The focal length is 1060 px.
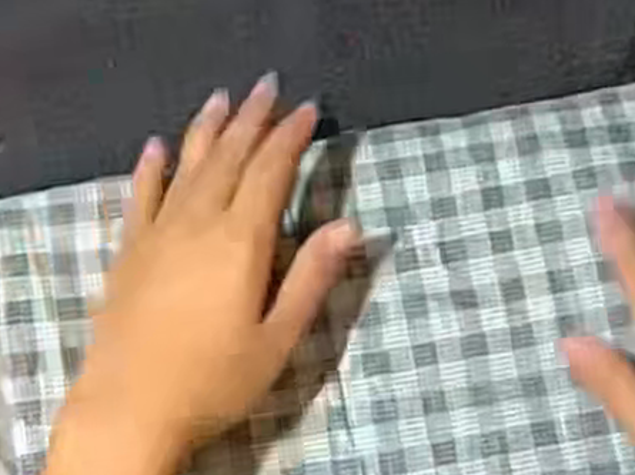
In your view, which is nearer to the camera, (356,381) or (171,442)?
(171,442)

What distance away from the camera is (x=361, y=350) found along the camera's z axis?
443 mm

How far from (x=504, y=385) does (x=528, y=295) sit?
4.0 centimetres

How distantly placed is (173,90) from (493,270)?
18.6 centimetres

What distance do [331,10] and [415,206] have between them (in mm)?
116

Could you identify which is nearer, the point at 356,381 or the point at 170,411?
the point at 170,411

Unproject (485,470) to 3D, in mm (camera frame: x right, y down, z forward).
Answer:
(69, 95, 423)

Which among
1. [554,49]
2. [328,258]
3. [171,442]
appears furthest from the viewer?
[554,49]

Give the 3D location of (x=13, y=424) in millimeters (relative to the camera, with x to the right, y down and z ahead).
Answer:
(-124, 76, 433)

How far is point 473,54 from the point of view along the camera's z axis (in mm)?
520

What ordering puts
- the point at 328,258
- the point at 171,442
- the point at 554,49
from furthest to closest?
the point at 554,49 → the point at 328,258 → the point at 171,442

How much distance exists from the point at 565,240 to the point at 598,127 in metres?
0.056

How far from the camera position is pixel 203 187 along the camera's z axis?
423 millimetres

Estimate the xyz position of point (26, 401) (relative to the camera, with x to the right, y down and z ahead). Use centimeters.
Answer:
(-11.9, 6.7, 43.5)

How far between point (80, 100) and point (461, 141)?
0.624 ft

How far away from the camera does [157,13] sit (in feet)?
1.738

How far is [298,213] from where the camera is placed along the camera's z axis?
0.465 meters

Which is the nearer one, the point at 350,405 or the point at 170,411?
the point at 170,411

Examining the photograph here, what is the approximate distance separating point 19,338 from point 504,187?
215mm

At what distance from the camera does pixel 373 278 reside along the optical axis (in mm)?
451

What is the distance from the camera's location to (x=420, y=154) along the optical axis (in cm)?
47.1

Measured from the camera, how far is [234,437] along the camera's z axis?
1.426 feet

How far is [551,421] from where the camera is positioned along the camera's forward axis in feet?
1.404
